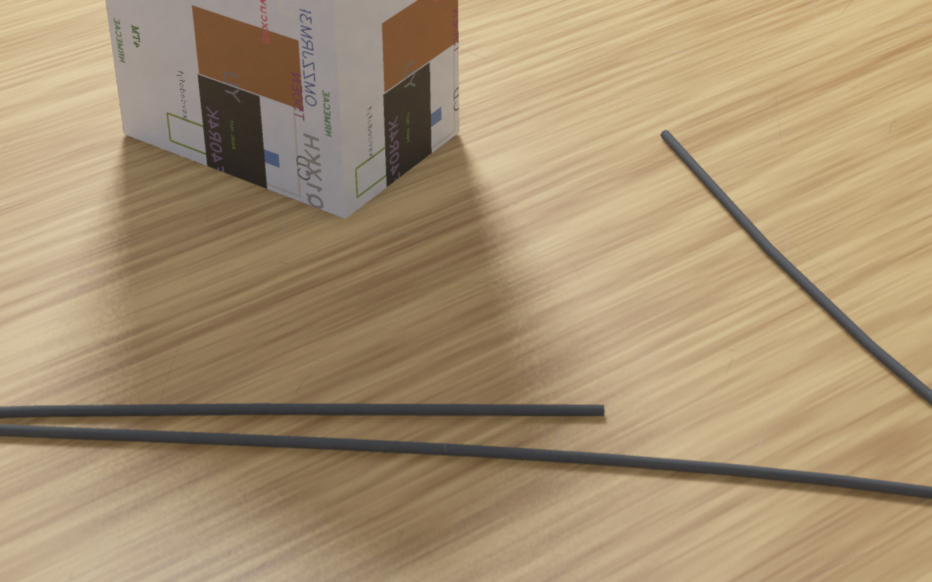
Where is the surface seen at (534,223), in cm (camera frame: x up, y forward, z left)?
(2.0, 53.0, -2.0)

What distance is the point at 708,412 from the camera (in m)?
0.459

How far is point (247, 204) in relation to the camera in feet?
1.770

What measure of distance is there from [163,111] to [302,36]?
72 mm

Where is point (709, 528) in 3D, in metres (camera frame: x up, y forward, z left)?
(-0.057, 0.424, -0.058)

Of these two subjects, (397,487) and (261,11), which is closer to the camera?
(397,487)

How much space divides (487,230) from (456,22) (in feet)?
0.224

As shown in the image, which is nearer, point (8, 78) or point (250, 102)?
point (250, 102)

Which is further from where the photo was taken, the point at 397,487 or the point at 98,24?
the point at 98,24

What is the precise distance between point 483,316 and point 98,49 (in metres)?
0.205

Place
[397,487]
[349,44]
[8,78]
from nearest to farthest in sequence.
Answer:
[397,487], [349,44], [8,78]

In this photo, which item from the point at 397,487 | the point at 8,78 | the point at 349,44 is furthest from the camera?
the point at 8,78

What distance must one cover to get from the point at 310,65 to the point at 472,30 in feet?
0.441

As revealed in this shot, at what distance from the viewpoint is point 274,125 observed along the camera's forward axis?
1.735 ft

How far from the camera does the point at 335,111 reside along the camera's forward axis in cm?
51.1

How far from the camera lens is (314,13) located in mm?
496

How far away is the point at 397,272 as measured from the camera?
510 mm

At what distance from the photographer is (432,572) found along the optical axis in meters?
0.413

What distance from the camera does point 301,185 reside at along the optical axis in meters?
0.535

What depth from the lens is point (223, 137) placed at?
54.5 centimetres

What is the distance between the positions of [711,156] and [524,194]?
63 millimetres

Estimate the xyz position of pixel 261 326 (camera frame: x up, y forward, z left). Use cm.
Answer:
(-1.0, 49.0, 5.6)

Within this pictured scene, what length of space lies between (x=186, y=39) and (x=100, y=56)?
9.4 centimetres
